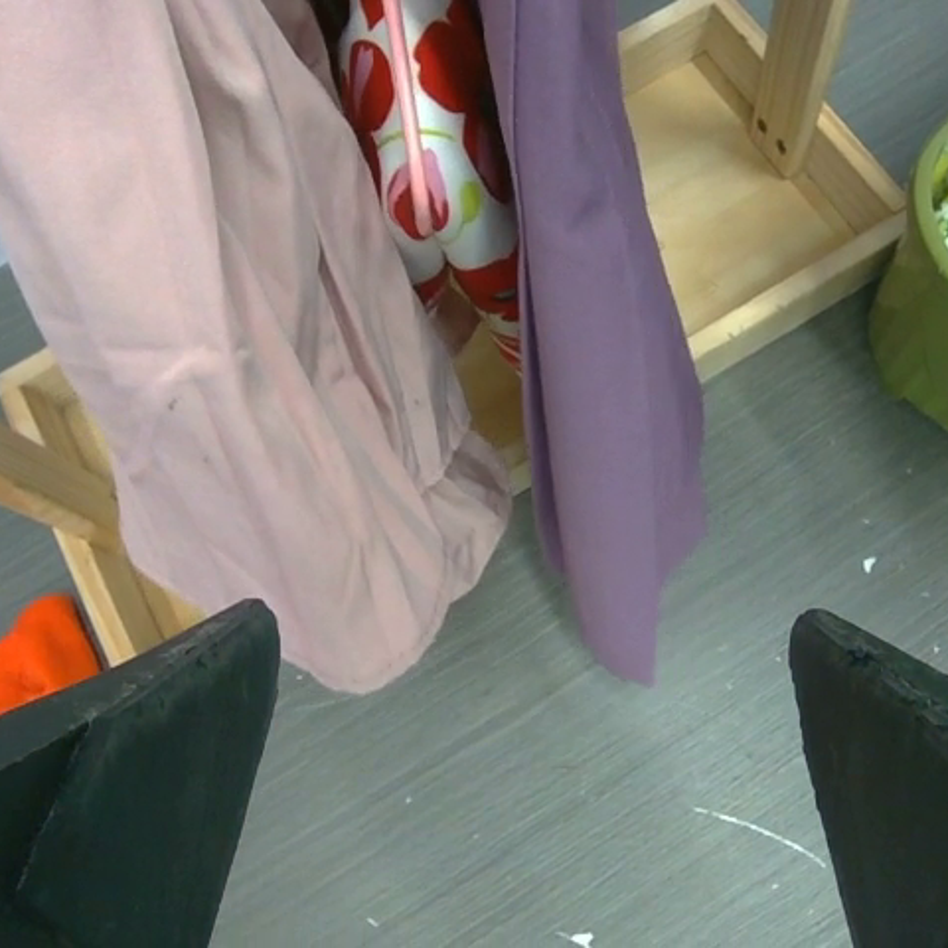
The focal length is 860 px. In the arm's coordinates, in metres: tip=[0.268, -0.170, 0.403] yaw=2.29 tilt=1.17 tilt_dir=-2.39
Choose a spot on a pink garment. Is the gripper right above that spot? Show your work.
Pink garment: pixel (155, 137)
Going straight down, the gripper lands at: (583, 695)
Error right in the image: about -0.099 m
Error up in the image: about 0.120 m
Image right, in the arm's axes = (cos(yaw), sin(yaw)) = (cos(2.29), sin(2.29)) = (-0.659, 0.752)
Image up, in the arm's axes = (-sin(yaw), cos(yaw)) = (-0.752, -0.659)
Move = error right * image right + error up * image up = -0.099 * (-0.659, 0.752) + 0.120 * (-0.752, -0.659) = (-0.025, -0.154) m
Target = tip + move = (0.268, -0.170) + (-0.025, -0.154) = (0.243, -0.324) m
Distance to move = sqrt((-0.025)^2 + (-0.154)^2) = 0.156 m
Lined up (within 0.02 m)? 0.156 >= 0.02, so no
